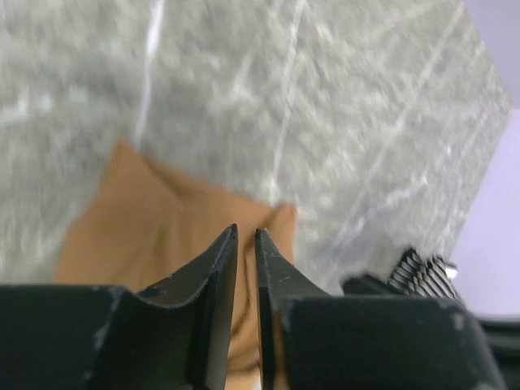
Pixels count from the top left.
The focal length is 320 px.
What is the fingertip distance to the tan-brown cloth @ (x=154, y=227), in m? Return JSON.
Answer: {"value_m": 0.073}
